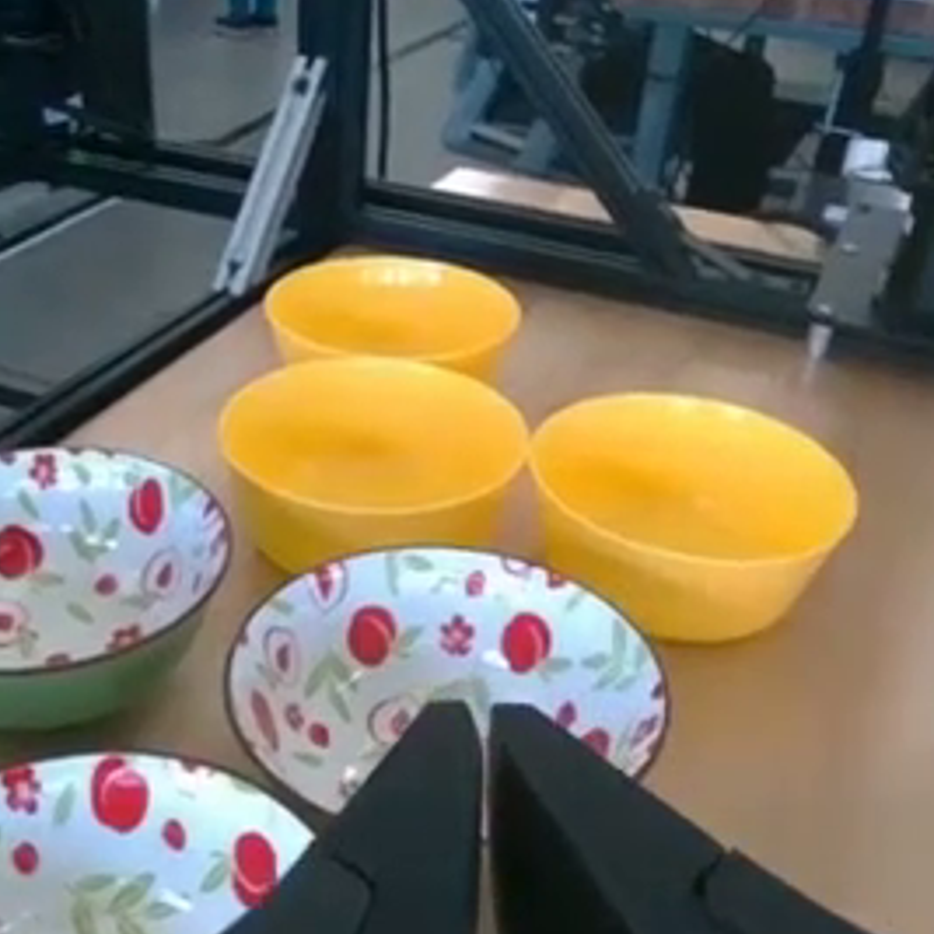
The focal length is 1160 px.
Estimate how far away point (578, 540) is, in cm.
43.9
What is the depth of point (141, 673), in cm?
37.2
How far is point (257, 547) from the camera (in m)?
0.489
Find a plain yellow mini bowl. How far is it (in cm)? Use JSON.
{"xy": [365, 306], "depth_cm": 63.2}
